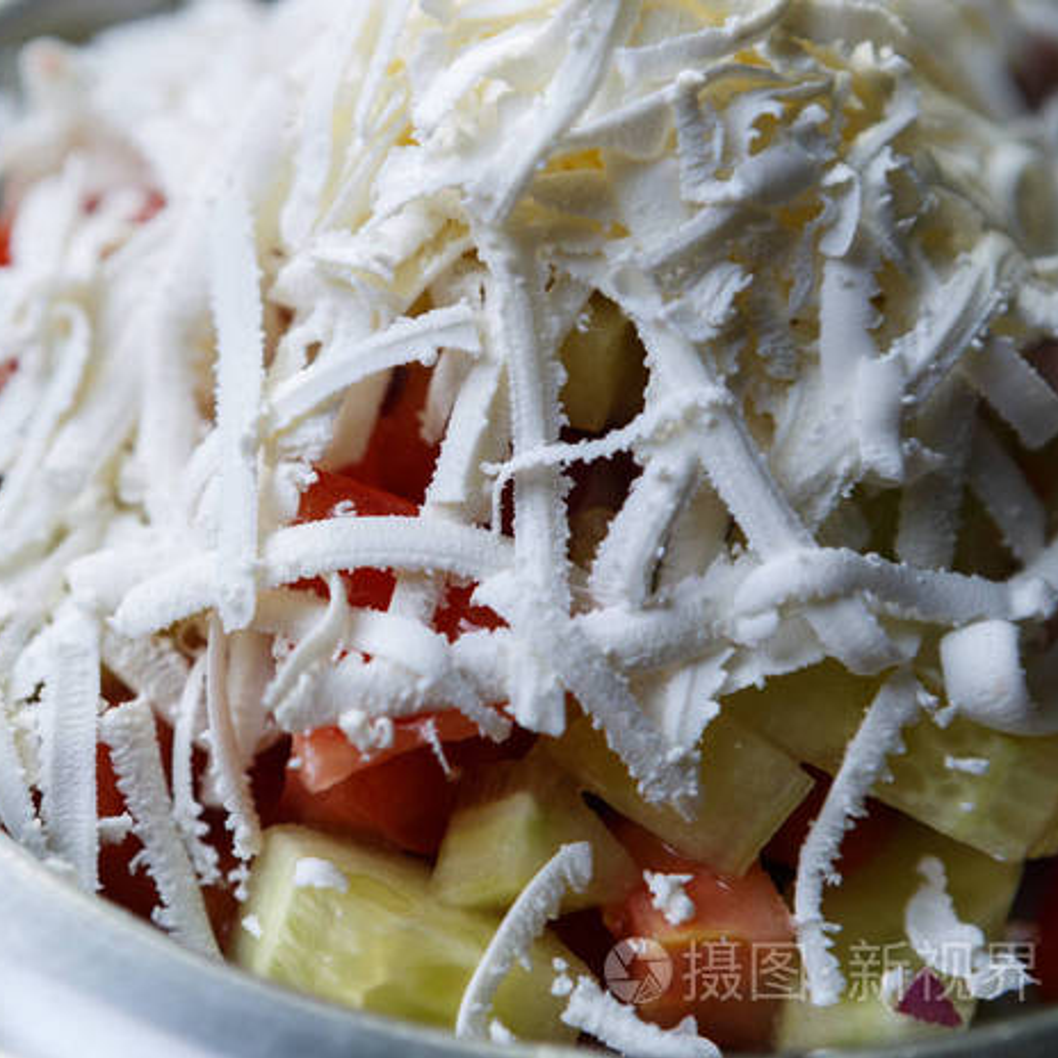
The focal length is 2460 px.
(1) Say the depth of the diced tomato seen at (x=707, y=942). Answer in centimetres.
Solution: 14.8
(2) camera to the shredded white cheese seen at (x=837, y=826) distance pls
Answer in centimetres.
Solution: 14.9
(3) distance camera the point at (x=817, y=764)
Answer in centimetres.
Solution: 15.3
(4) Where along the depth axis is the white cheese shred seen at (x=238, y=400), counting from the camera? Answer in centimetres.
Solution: 15.5
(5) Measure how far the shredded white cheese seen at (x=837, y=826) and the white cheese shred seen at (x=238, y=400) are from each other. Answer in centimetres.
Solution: 4.5
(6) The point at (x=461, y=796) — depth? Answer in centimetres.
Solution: 15.4
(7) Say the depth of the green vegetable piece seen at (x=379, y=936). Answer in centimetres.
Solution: 14.6
